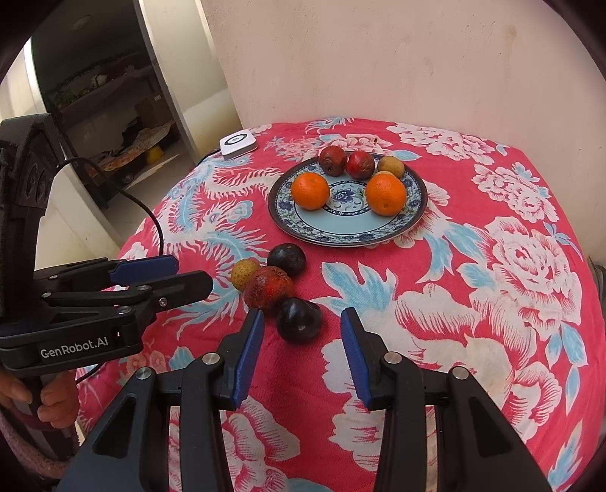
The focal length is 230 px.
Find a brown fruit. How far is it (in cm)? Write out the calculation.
Position in the image: (270, 286)
Edge pixels: (247, 305), (286, 274)
Span in pixels = √((286 − 247)² + (305 − 274)²) = 50 px
Physical span ≈ 3.1 cm
Distance from the camera = focal length × physical span ÷ span in pixels = 230 × 3.1 ÷ 50 = 14.3 cm
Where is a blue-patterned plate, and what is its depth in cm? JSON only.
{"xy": [345, 223], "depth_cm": 19.2}
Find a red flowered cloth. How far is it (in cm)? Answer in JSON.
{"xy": [489, 287], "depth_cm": 12.7}
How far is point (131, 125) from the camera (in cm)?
227.2
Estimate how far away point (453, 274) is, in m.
0.142
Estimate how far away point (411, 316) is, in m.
0.131
